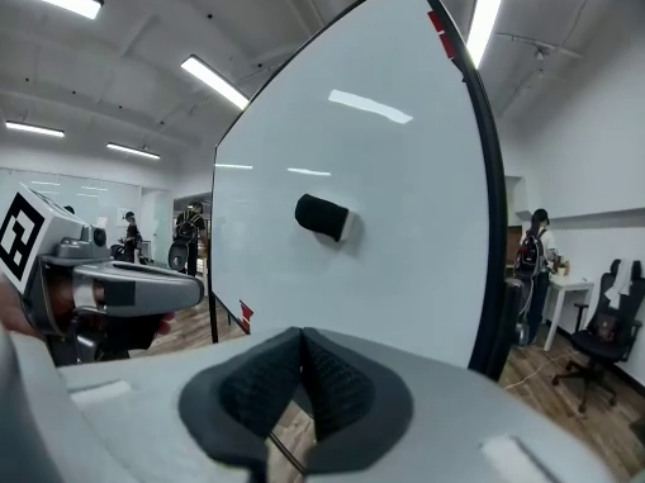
In reality, the eraser at pixel (321, 214) is 5.8cm wide.
As far as I can tell, the eraser at pixel (321, 214) is 31.4cm from the camera.
